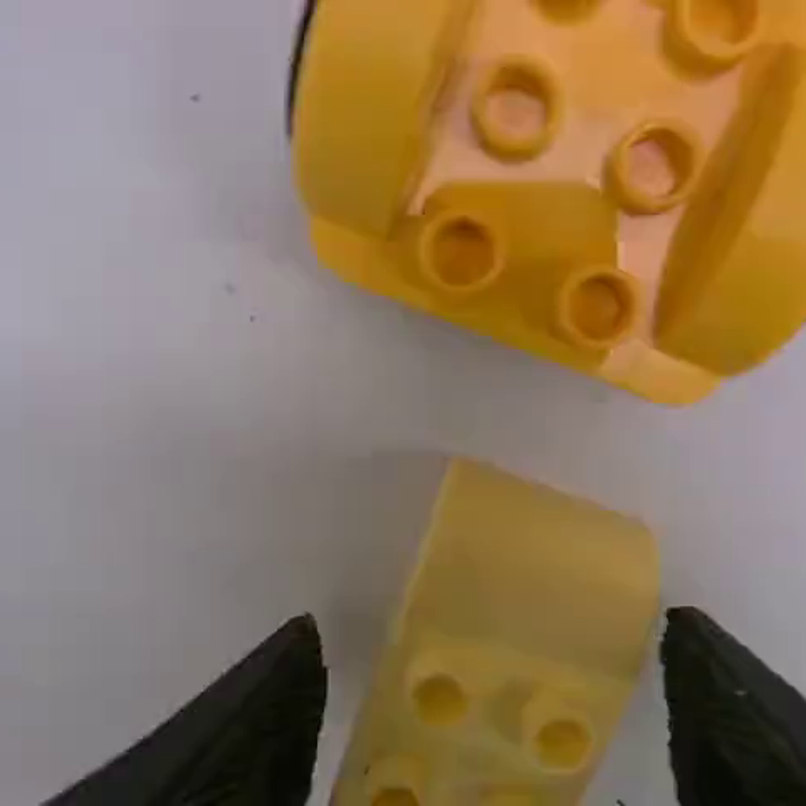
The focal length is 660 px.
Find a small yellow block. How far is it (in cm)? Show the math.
Position in the image: (531, 578)
Endpoints: (391, 628), (621, 711)
Size in pixels = sqrt((621 - 391)**2 + (711 - 628)**2) = 245 px
Real size ~ 3.2 cm
Distance = focal length * real size / size in pixels = 660 * 3.2 / 245 = 8.6 cm
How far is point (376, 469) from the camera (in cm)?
9.8
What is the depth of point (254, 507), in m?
0.099
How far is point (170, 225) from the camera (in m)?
0.091
